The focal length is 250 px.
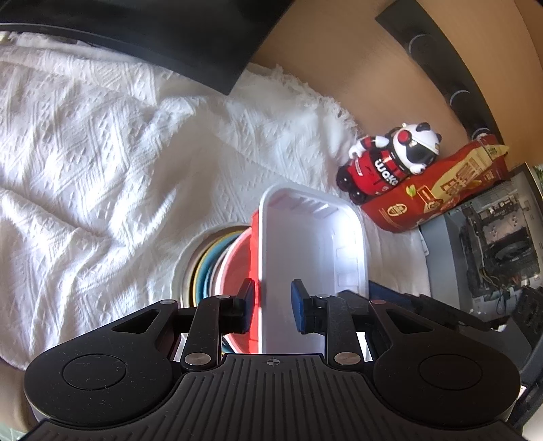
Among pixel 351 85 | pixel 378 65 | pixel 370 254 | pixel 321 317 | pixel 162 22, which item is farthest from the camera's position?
pixel 370 254

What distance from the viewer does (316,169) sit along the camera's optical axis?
19.41 inches

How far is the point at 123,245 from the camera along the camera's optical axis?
0.26 meters

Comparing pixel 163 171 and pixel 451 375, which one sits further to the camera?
pixel 163 171

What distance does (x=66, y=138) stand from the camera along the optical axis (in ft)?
0.74

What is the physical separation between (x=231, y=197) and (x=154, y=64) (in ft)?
0.78

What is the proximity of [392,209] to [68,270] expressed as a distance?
594 millimetres

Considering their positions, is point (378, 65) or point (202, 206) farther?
point (378, 65)

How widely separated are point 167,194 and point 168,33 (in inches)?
8.85

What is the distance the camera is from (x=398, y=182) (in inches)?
18.60

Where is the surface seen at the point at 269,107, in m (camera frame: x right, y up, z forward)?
(-0.005, 0.209, 0.427)

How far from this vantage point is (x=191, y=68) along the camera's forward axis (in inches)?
11.74

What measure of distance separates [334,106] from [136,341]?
1.655 ft

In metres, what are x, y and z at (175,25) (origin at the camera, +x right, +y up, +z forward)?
(-0.127, 0.261, 0.239)

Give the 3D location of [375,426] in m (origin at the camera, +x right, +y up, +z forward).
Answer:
(0.021, -0.042, 0.036)

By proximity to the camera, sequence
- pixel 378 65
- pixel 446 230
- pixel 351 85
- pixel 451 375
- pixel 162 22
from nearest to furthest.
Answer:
pixel 451 375
pixel 162 22
pixel 378 65
pixel 351 85
pixel 446 230

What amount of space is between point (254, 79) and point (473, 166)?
45.2 centimetres

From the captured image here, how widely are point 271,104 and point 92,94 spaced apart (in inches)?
11.94

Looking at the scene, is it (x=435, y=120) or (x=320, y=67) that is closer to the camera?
(x=320, y=67)

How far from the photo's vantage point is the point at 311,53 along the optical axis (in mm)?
384

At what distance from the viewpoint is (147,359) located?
0.06 m

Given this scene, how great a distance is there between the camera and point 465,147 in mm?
340

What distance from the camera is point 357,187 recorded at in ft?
1.75
